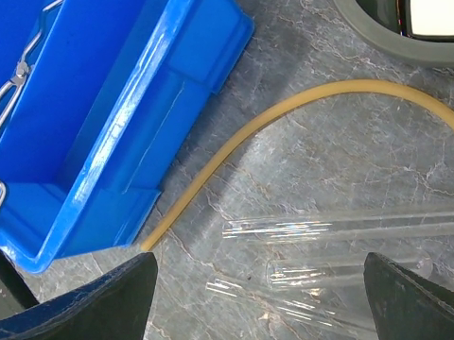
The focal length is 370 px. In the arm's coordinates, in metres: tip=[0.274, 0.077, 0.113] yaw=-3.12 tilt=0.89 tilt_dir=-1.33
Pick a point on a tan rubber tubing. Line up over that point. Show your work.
Tan rubber tubing: pixel (353, 86)
Going straight down, the gripper lands at: (300, 244)
Offset right in the image ≈ 0.036 m
Offset up in the image ≈ 0.100 m
Image right, in the arm's axes = (cos(yaw), sin(yaw)) = (cos(-3.12), sin(-3.12)) = (-1.000, -0.022)
Image up, in the arm's axes = (-sin(yaw), cos(yaw)) = (0.022, -1.000)
Move = offset right * image right + offset up * image up = 0.036 * (-1.000, -0.022) + 0.100 * (0.022, -1.000) = (-0.034, -0.101) m
New position = tip + move = (0.274, 0.077) + (-0.034, -0.101) = (0.240, -0.024) m
Distance to move = sqrt((-0.034)^2 + (-0.101)^2) = 0.107 m
Lined up to begin with (within 0.02 m)? 0.107 >= 0.02, so no
